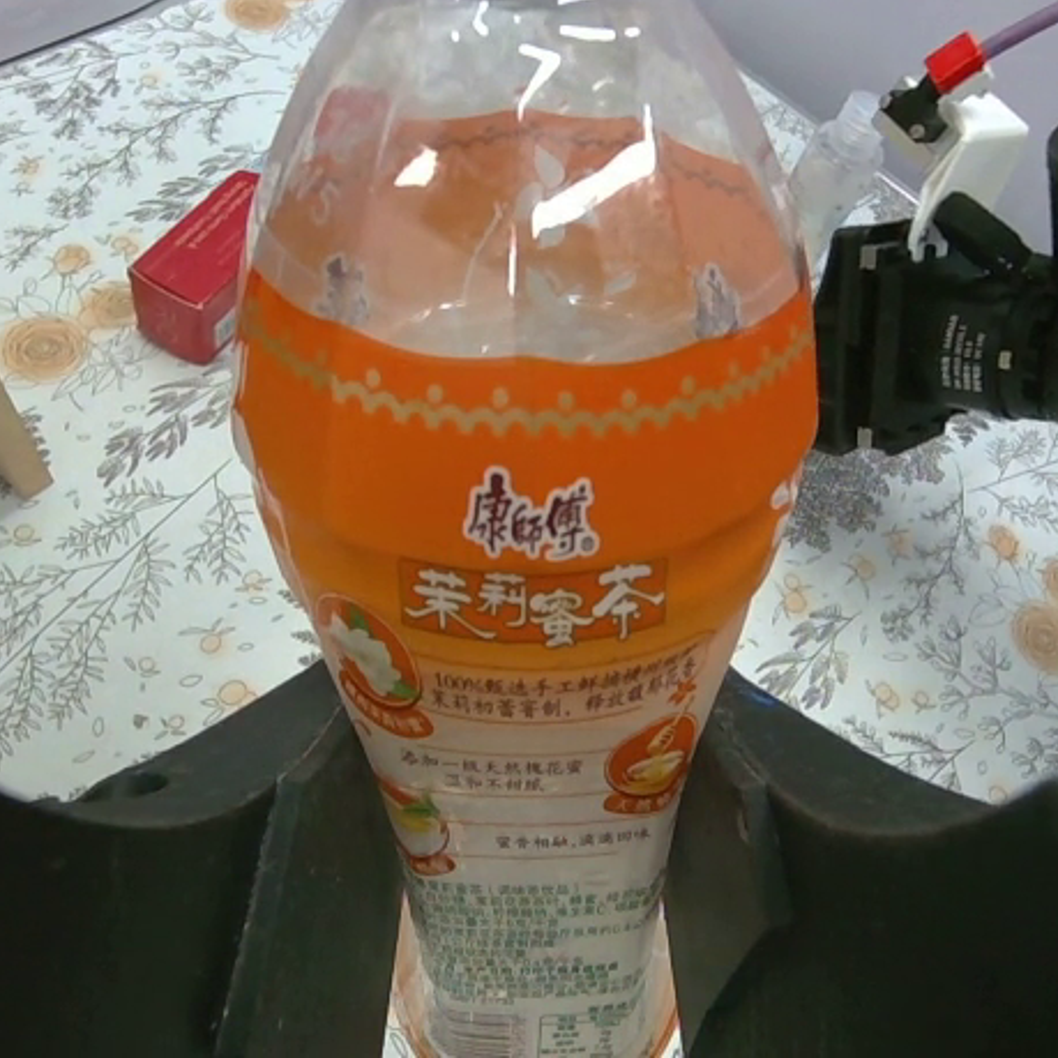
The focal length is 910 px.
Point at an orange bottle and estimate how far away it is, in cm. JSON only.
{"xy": [524, 482], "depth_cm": 6.7}
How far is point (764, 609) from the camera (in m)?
0.448
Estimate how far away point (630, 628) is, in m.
0.076
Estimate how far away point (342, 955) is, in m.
0.091
